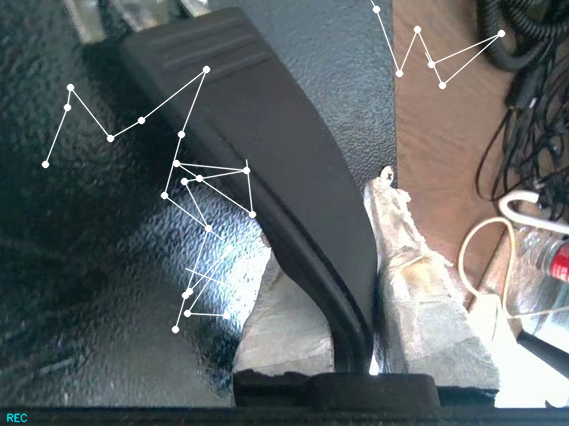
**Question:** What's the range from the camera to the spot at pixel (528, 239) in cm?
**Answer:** 72.4 cm

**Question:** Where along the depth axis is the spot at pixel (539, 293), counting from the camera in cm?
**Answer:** 79.7 cm

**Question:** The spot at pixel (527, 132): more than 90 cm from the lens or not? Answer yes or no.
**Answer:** no

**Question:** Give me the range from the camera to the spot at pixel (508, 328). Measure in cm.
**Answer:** 79.5 cm

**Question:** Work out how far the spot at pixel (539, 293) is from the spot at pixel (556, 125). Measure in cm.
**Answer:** 36.6 cm

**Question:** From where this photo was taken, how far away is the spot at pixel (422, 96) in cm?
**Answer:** 47.9 cm

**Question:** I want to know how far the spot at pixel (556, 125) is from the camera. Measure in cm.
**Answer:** 67.9 cm

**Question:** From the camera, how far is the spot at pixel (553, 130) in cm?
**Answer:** 67.2 cm

